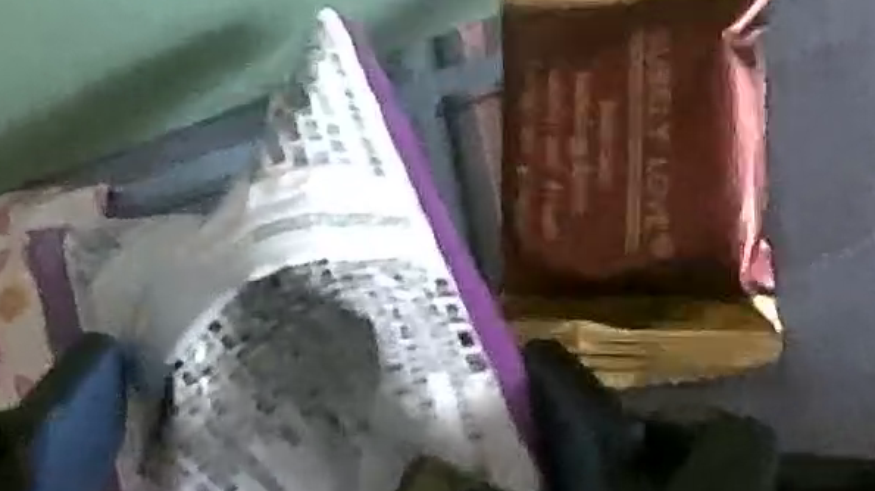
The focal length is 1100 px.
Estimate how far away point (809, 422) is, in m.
0.15
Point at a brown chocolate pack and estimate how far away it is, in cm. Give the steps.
Location: (633, 199)
Endpoints: (502, 158), (763, 154)
Apparent size = √((763 - 502)² + (158 - 154)²) = 261 px
Real size ≈ 4.3 cm
Distance from the camera = focal length · real size / apparent size = 1100 · 4.3 / 261 = 18.1 cm
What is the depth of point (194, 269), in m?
0.14
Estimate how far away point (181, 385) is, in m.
0.13
